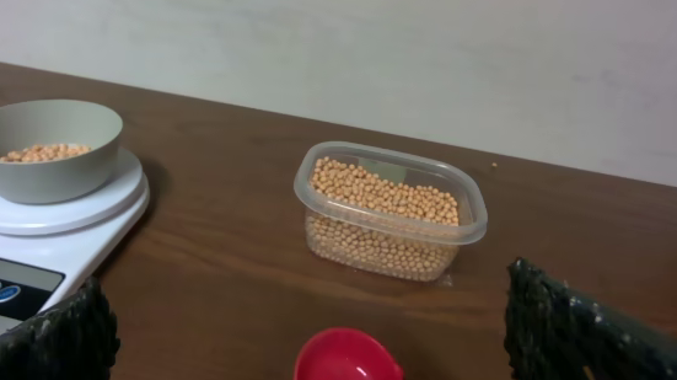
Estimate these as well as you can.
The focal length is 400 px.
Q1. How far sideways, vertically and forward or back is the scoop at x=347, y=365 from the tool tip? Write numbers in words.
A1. Three centimetres right; fifteen centimetres down; eleven centimetres forward.

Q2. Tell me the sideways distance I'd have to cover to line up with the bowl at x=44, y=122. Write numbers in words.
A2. Twenty-four centimetres left.

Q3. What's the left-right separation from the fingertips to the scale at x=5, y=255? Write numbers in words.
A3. Twenty-one centimetres left.

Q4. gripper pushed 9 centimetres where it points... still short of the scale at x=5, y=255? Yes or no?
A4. Yes.

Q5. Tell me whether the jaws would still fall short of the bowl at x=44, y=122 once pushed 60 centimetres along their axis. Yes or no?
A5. No.

